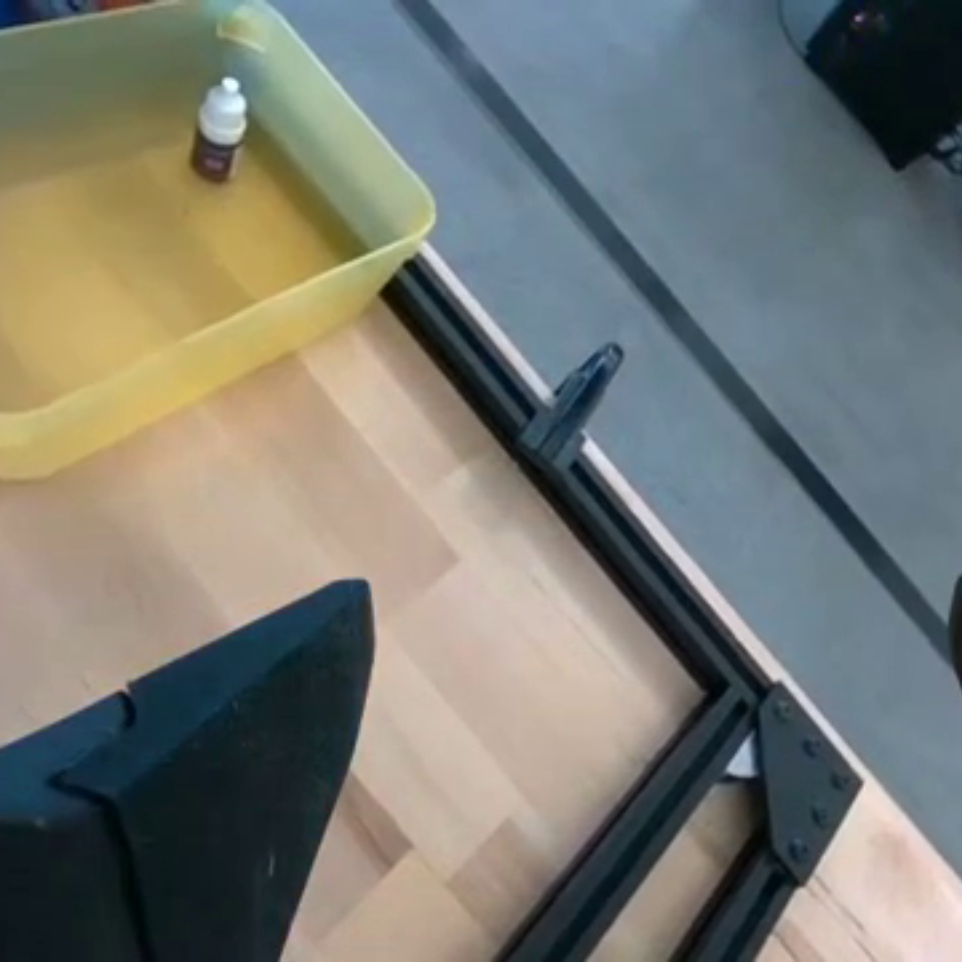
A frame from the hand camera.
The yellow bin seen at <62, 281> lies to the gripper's left.
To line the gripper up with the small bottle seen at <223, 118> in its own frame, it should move 16 centimetres to the left and 7 centimetres up.
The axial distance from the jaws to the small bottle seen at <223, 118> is 28 centimetres.
